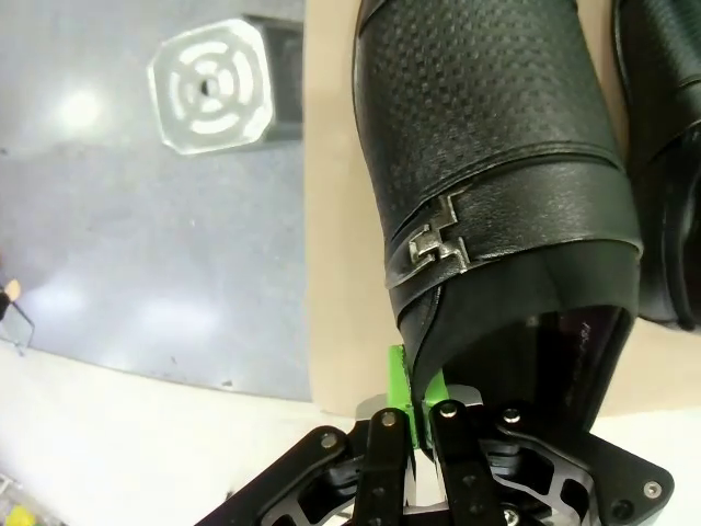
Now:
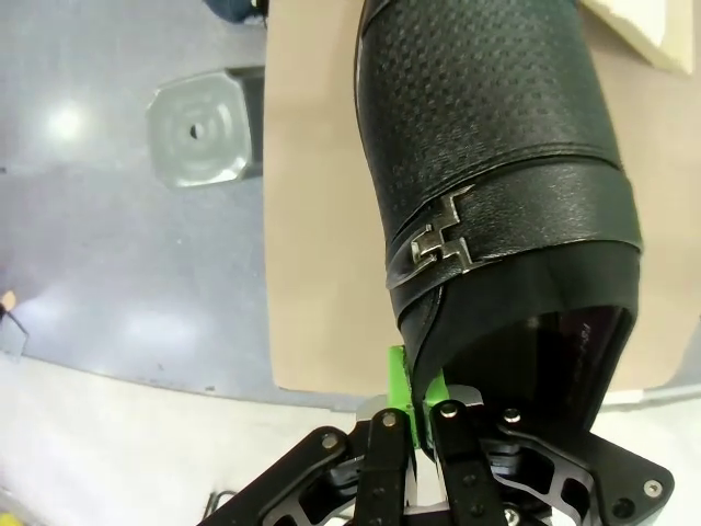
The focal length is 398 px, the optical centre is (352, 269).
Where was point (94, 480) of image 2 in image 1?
[107, 476]
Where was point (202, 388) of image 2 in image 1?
[218, 383]
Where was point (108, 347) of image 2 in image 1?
[118, 339]
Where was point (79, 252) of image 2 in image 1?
[84, 237]
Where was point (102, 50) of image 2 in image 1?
[106, 17]
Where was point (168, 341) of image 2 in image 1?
[181, 332]
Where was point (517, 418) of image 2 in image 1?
on the gripper
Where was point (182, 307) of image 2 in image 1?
[196, 295]
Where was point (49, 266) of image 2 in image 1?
[53, 253]
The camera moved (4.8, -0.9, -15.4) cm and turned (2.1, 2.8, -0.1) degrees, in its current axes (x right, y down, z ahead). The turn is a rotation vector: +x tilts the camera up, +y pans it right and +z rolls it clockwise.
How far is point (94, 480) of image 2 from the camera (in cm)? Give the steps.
In image 1: (107, 476)
Lens distortion: too large to triangulate
Depth ≈ 199.7 cm
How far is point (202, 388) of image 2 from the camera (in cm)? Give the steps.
In image 1: (218, 383)
Lens distortion: too large to triangulate
Depth ≈ 164.8 cm
